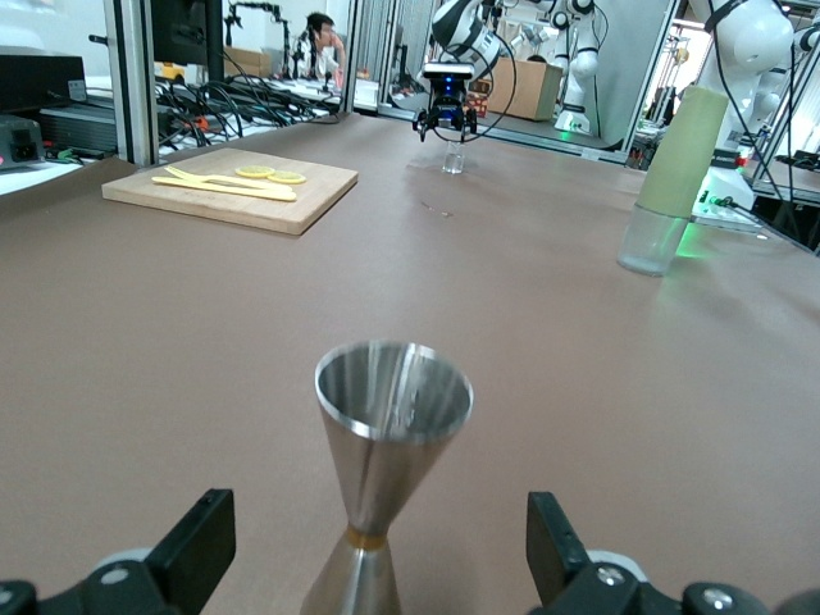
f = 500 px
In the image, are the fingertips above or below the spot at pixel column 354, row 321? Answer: Below
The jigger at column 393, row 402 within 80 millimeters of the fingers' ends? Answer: Yes
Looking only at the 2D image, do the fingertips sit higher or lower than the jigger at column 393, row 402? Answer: Lower
